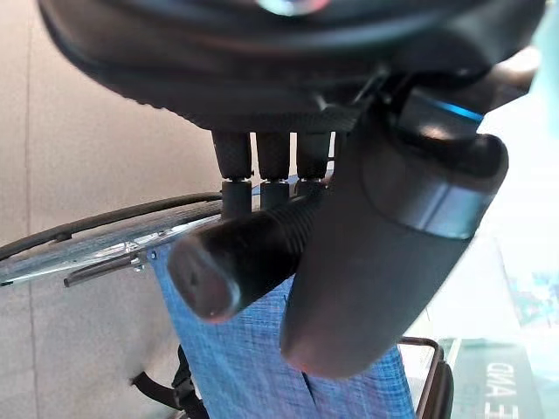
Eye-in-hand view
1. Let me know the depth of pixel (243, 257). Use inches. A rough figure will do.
3
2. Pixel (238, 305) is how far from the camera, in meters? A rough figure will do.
0.08
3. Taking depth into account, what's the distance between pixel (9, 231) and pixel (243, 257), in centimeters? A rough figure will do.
73
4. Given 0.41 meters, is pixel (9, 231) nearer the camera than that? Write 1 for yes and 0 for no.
0
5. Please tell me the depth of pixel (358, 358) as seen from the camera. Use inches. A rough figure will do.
3
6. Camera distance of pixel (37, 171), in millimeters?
598
